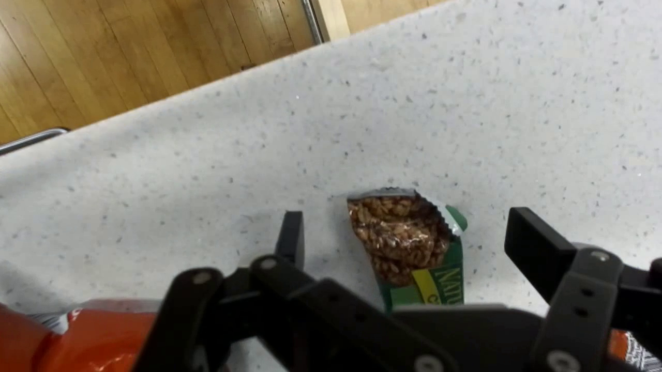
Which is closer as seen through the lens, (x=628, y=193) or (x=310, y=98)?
(x=310, y=98)

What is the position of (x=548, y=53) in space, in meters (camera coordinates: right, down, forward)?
(0.092, -0.057, 0.162)

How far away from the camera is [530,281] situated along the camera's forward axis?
0.142 meters

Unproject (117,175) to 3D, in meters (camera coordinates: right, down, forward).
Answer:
(-0.093, -0.005, 0.163)

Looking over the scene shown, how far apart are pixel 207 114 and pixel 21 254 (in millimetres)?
108

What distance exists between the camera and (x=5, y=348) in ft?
0.495

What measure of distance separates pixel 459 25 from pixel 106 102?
3.401 feet

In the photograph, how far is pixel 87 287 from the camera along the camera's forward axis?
0.180m

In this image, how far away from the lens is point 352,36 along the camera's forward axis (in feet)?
0.502

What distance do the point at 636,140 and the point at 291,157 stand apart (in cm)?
16.4

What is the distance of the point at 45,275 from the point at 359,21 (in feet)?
0.660

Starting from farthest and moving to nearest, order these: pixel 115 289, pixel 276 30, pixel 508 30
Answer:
1. pixel 276 30
2. pixel 115 289
3. pixel 508 30

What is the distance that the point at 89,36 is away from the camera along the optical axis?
35.95 inches

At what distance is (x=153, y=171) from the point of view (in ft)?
0.537

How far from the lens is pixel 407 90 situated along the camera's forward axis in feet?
0.527

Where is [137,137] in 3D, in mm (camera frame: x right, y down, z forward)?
(-82, -20, 160)

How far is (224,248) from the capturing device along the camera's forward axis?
0.179m

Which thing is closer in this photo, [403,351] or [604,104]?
[403,351]

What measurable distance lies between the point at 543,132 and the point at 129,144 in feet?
0.603

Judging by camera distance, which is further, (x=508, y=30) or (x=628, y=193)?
(x=628, y=193)

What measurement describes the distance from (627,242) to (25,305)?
30.3cm

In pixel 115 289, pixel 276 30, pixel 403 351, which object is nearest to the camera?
pixel 403 351

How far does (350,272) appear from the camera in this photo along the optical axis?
19.0 centimetres
